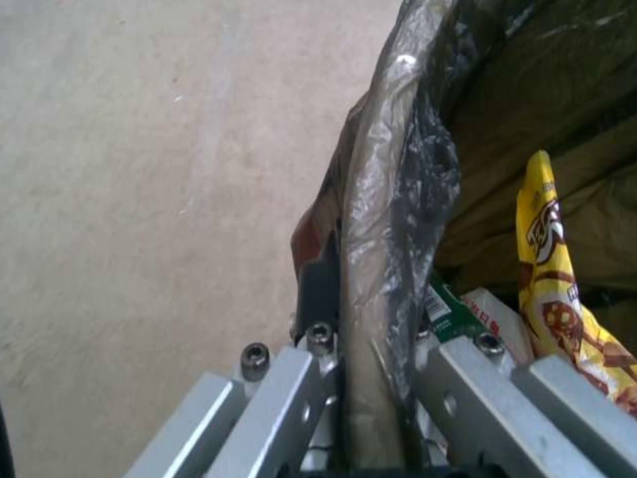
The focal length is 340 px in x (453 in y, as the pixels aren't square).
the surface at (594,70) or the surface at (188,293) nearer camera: surface at (594,70)
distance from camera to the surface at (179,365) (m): 0.471
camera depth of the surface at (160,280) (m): 0.527
